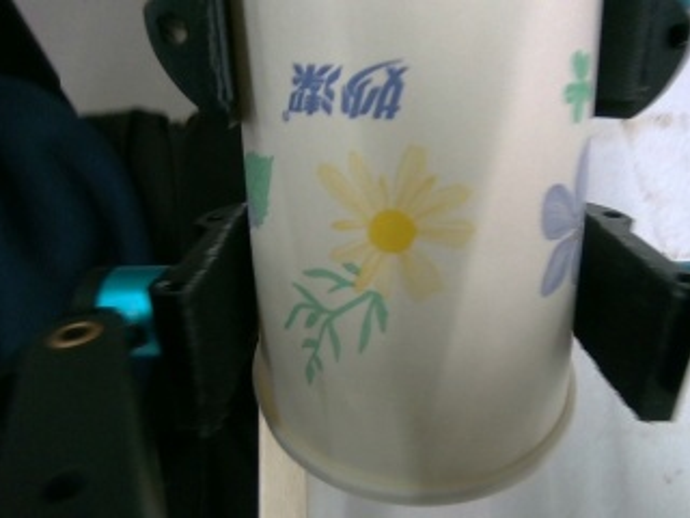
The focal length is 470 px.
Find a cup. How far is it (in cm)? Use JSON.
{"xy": [399, 162], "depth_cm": 6.8}
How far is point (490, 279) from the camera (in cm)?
7.5
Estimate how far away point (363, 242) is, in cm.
7.3
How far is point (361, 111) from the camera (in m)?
0.066
